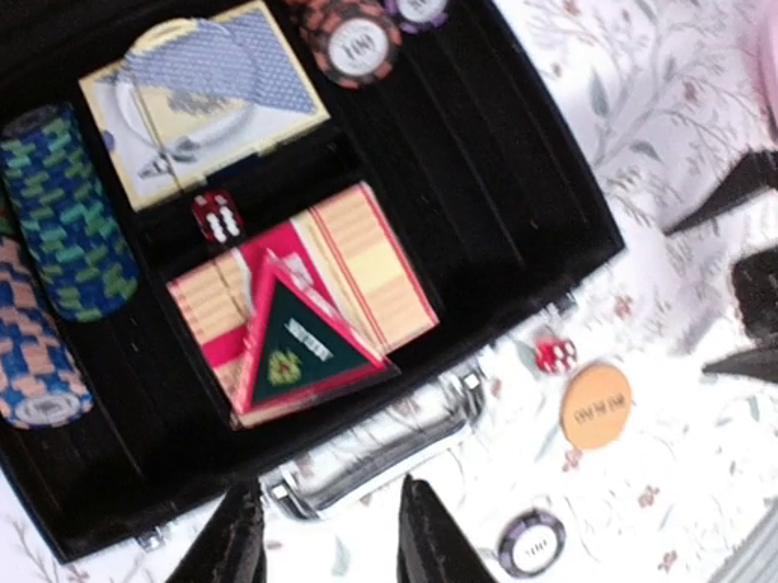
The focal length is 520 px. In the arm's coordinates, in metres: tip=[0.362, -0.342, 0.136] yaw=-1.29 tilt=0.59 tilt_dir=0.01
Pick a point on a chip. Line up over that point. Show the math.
Chip: pixel (532, 542)
Spot straight below the gripper: (288, 404)
Error right in the image ~ 0.128 m
Error up in the image ~ -0.092 m
Image right, in the arm's axes = (cos(yaw), sin(yaw)) = (cos(-1.29), sin(-1.29)) = (0.277, -0.961)
Image up, in the arm's axes = (-sin(yaw), cos(yaw)) = (0.961, 0.277)
Move = error right * image right + error up * image up = 0.128 * (0.277, -0.961) + (-0.092) * (0.961, 0.277) = (-0.053, -0.148) m
Target = tip + move = (0.362, -0.342) + (-0.053, -0.148) = (0.309, -0.490) m
Distance to move = sqrt((-0.053)**2 + (-0.148)**2) = 0.157 m
Lined up before moving (within 0.02 m)? 0.157 >= 0.02, so no
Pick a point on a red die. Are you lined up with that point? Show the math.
Red die: pixel (555, 352)
Spot straight below the gripper: (288, 404)
Error right in the image ~ 0.132 m
Error up in the image ~ 0.013 m
Image right, in the arm's axes = (cos(yaw), sin(yaw)) = (cos(-1.29), sin(-1.29)) = (0.277, -0.961)
Image up, in the arm's axes = (-sin(yaw), cos(yaw)) = (0.961, 0.277)
Move = error right * image right + error up * image up = 0.132 * (0.277, -0.961) + 0.013 * (0.961, 0.277) = (0.049, -0.123) m
Target = tip + move = (0.362, -0.342) + (0.049, -0.123) = (0.411, -0.465) m
Distance to move = sqrt(0.049**2 + (-0.123)**2) = 0.132 m
Lined up (within 0.02 m)? 0.132 >= 0.02, so no
